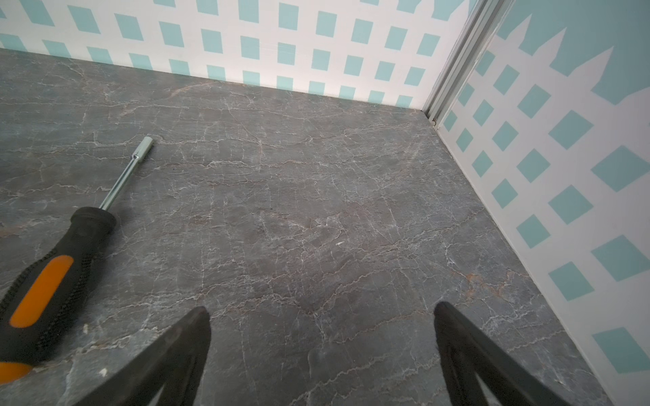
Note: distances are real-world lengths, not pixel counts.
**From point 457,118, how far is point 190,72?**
19.5 inches

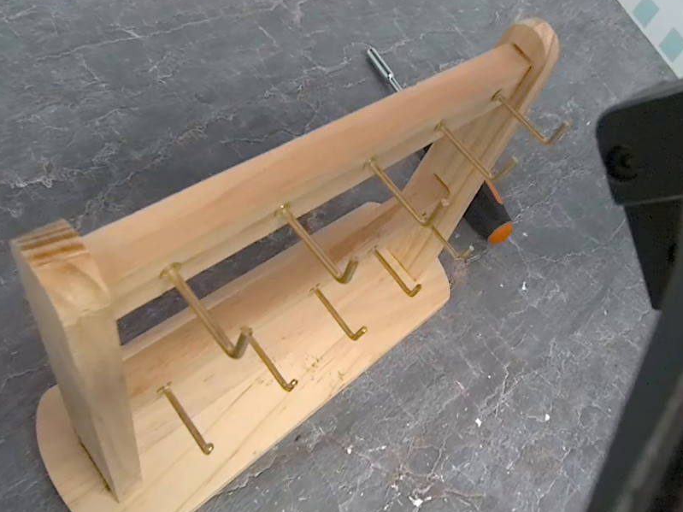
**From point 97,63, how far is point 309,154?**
11.6 inches

